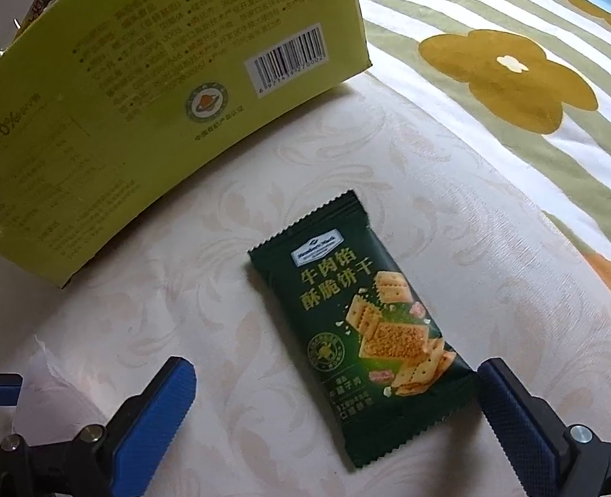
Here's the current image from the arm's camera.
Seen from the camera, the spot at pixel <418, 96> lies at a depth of 40 centimeters.
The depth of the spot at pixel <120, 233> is 18 centimeters.
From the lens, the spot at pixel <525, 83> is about 38 centimeters away.
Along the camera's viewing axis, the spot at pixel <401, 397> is 10 centimeters out.
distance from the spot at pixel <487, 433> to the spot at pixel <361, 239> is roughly 9 centimeters
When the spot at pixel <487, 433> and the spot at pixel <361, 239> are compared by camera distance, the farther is the spot at pixel <361, 239>.
